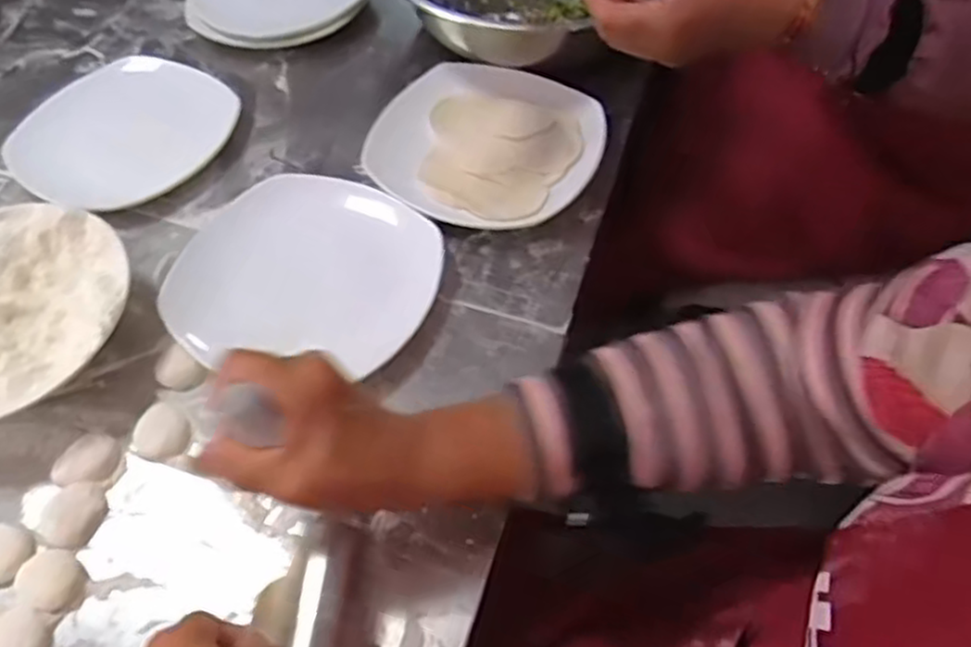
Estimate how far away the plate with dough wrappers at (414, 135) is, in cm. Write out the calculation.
Edges: (361, 146), (605, 146)
True size ≈ 20.1 cm
Size in pixels = 605 - 361 = 244 px
Focal length ≈ 730 px
Distance from the camera = focal length · true size / size in pixels = 730 · 20.1 / 244 = 60.1 cm
